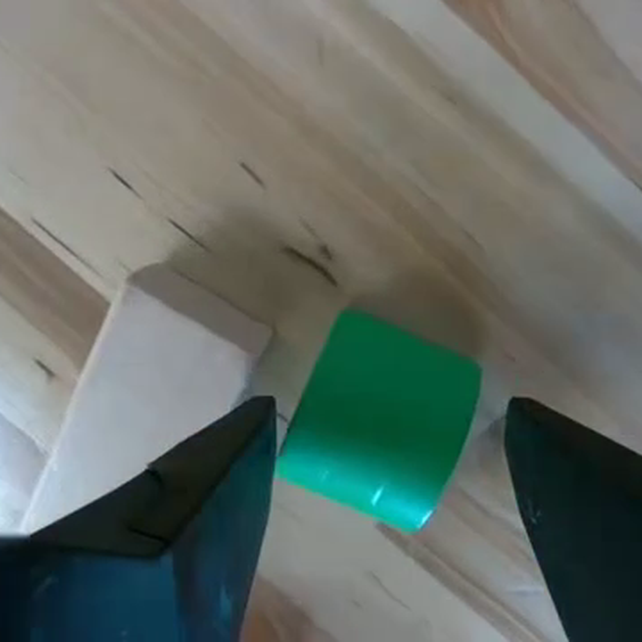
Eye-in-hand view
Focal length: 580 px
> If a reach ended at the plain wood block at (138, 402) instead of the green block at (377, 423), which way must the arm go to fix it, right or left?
right
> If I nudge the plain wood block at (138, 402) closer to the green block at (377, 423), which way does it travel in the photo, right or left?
right
